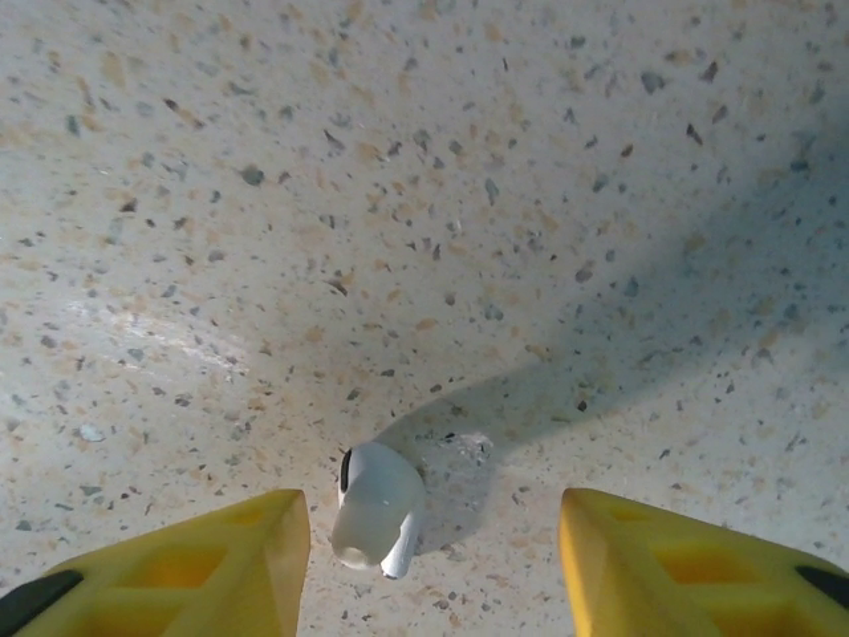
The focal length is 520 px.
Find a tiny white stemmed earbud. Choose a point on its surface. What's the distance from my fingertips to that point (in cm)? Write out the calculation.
Where the fingertips would meet: pixel (434, 516), depth ≈ 9.3 cm
Tiny white stemmed earbud: pixel (381, 487), depth ≈ 10.0 cm
Ahead = object depth - fingertip depth = 10.0 - 9.3 = 0.7 cm
Right of the fingertips ≈ -1.0 cm
Down from the fingertips ≈ -0.3 cm
Straight-line distance = sqrt(ahead^2 + right^2 + down^2) = sqrt(0.7^2 + (-1.0)^2 + (-0.3)^2) = 1.3 cm
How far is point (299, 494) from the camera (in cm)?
8.8
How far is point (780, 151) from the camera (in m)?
0.092
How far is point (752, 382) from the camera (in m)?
0.105
